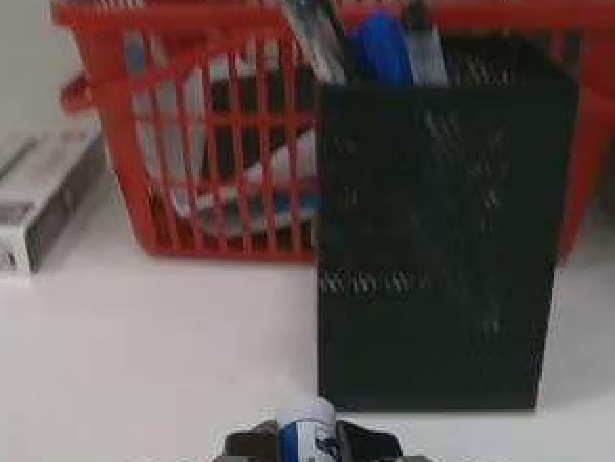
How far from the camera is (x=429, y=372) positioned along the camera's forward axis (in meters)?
0.262

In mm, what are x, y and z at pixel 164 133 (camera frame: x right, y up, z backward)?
(-59, 40, -337)

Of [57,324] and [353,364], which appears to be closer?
[353,364]

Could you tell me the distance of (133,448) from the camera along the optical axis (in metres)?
0.255

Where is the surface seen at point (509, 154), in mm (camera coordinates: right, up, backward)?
(56, 21, -232)

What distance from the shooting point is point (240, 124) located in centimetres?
32.9

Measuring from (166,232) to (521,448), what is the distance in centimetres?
18.6

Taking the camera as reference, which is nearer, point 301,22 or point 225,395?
point 301,22

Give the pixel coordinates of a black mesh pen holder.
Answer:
[441, 223]

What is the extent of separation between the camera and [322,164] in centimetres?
23.3

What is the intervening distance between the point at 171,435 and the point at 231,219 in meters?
0.123

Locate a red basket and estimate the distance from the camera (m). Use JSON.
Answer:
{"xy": [236, 97], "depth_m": 0.322}

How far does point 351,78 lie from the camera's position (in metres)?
0.226

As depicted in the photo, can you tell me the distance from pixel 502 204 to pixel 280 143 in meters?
0.123

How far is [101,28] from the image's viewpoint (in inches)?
12.28

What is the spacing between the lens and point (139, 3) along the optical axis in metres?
0.440

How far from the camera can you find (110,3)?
406 millimetres

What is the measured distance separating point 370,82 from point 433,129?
2.2 cm

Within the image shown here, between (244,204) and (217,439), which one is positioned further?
(244,204)
